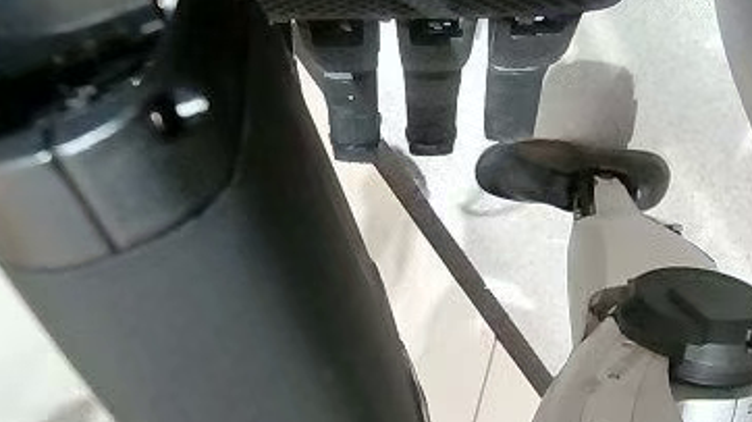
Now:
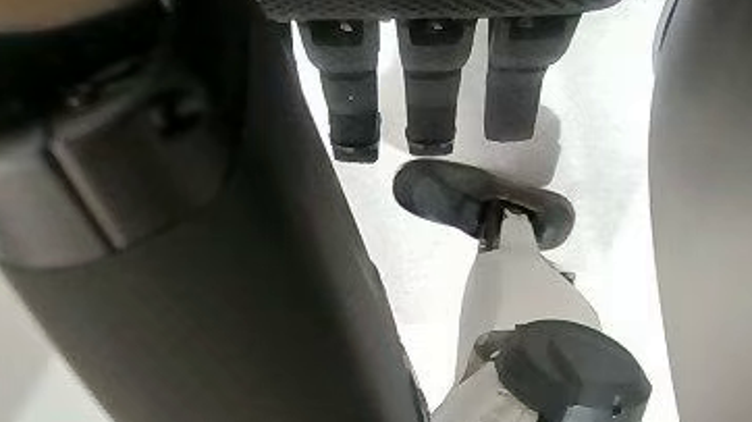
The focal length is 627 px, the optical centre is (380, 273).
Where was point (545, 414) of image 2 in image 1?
[675, 357]
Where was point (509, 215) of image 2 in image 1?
[600, 180]
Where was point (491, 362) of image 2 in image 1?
[609, 318]
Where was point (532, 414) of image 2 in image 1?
[662, 359]
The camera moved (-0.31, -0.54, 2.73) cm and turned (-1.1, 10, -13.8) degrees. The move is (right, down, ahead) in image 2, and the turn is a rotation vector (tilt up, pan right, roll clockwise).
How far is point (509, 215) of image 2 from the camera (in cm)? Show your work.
In image 1: (600, 180)
Lens distortion: small
With the camera's turn undone = (600, 180) rotated by (1.1, -10, 13.8) degrees = (501, 212)
Disparity in x = 501 - 509 = -8 px, too small to triangulate
Depth by eye ~ 69.3 cm
